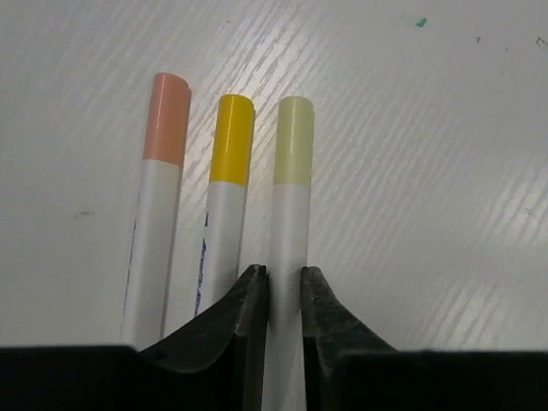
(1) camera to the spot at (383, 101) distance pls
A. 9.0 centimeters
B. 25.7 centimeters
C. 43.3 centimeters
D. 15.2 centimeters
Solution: D
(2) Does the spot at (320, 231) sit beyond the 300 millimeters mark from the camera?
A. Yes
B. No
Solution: B
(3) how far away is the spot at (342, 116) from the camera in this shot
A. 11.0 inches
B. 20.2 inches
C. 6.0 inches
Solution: C
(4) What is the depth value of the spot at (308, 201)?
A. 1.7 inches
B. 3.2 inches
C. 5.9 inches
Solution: C
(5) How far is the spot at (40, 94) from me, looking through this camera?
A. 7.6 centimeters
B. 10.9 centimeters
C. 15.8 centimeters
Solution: C
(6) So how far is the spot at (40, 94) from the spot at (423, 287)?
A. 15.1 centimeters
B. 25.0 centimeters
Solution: A
